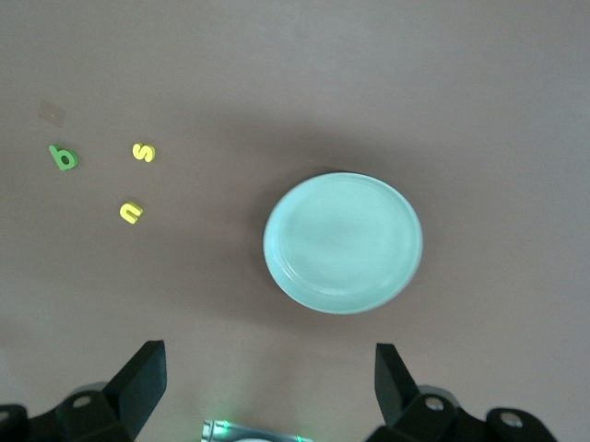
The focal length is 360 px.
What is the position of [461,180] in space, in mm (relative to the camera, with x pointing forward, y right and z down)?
(440, 203, -53)

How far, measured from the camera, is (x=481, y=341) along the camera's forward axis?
529mm

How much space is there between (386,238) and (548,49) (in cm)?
27.3

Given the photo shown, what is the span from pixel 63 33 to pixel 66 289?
1.144 ft

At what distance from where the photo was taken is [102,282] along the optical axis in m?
0.520

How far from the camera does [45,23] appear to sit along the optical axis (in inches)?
15.54

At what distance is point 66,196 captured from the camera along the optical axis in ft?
1.547

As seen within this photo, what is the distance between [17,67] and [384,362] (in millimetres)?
514

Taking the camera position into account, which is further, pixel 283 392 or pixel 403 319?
pixel 283 392

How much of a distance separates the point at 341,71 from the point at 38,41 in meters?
0.346

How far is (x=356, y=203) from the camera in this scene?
45.3cm

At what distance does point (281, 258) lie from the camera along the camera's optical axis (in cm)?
48.0

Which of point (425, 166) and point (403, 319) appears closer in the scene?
point (425, 166)

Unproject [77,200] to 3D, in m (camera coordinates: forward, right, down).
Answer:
(0.473, -0.293, -0.030)

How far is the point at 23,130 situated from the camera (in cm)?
44.0

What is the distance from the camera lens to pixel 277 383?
1.897 ft

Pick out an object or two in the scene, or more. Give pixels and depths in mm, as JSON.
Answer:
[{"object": "green plate", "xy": [342, 241], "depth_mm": 475}]

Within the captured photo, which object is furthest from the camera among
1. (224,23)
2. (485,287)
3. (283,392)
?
(283,392)
